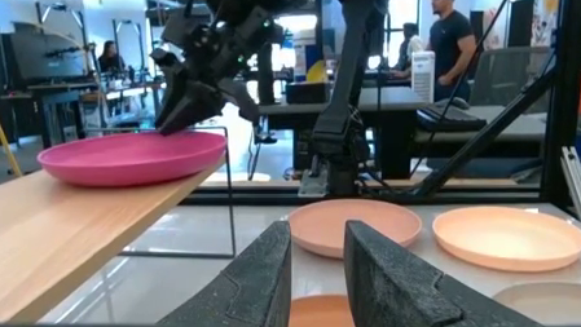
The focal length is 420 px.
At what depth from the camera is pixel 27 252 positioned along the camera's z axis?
25.5 cm

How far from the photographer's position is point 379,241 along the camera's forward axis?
0.092 metres

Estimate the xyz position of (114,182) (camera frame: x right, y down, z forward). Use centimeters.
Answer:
(-16.5, 1.8, 38.8)

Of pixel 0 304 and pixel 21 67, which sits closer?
pixel 0 304

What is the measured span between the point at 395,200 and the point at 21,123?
4.400 metres

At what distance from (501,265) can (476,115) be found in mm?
731

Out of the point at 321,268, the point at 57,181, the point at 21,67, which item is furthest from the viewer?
the point at 21,67

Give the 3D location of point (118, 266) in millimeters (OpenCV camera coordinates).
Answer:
(-233, 140, 556)

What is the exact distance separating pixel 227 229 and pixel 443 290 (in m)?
0.618

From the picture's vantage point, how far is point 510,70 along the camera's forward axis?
3488 mm

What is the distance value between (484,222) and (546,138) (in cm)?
22.5

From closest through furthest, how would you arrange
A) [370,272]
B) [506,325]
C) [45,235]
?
[506,325] < [370,272] < [45,235]

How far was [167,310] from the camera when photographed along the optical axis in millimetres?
450

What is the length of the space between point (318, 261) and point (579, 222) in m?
0.435

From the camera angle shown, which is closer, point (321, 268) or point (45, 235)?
point (45, 235)

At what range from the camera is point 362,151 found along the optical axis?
772 mm

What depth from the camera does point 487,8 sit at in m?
5.341

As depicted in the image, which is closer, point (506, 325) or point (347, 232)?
point (506, 325)

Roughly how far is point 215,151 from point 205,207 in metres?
0.328

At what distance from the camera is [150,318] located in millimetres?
438

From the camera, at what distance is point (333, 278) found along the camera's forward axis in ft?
1.664

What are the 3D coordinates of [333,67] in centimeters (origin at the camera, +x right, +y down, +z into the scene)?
(11.9, -26.9, 118.7)

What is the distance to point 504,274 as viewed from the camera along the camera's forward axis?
0.500m
